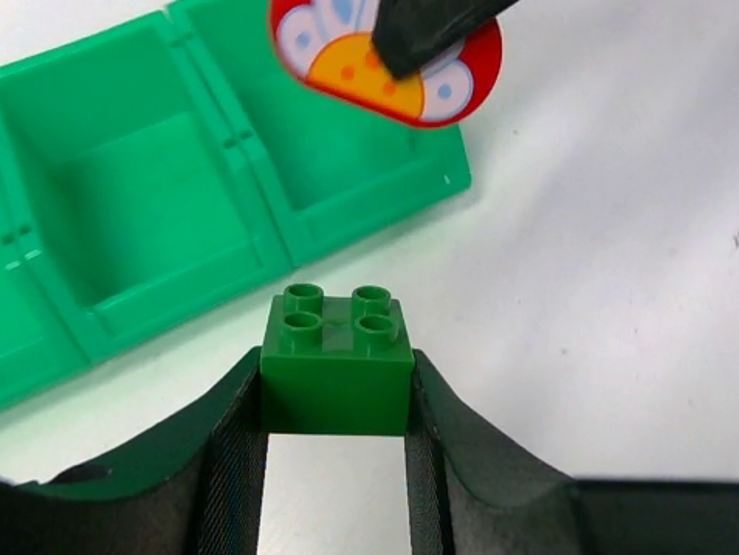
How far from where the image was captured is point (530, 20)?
474 mm

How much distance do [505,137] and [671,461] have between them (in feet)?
0.751

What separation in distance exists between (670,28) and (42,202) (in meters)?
0.461

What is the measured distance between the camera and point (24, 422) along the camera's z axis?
33.6 cm

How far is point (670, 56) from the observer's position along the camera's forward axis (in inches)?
17.74

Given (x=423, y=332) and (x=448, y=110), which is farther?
(x=423, y=332)

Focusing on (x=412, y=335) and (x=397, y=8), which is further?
(x=412, y=335)

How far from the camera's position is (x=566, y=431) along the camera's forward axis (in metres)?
0.325

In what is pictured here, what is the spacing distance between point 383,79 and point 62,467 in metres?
0.282

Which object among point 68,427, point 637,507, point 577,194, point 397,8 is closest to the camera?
point 637,507

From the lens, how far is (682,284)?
1.191 feet

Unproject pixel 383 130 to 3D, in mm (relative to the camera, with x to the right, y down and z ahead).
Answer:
(10, -101, 420)

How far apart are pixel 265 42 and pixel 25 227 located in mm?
211

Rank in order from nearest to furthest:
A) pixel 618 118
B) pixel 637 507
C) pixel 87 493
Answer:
pixel 637 507 < pixel 87 493 < pixel 618 118

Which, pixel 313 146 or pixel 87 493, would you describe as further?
pixel 313 146

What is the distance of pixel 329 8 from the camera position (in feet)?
0.521

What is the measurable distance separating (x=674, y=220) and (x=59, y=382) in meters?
0.387

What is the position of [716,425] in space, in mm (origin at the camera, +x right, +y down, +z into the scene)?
(187, 80, 323)

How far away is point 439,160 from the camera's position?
0.359 m

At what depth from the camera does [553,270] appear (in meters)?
0.371

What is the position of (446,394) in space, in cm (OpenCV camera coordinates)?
(1.5, 2.2, 11.4)

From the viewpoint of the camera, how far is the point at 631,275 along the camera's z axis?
0.367 m

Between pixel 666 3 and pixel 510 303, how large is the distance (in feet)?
0.976
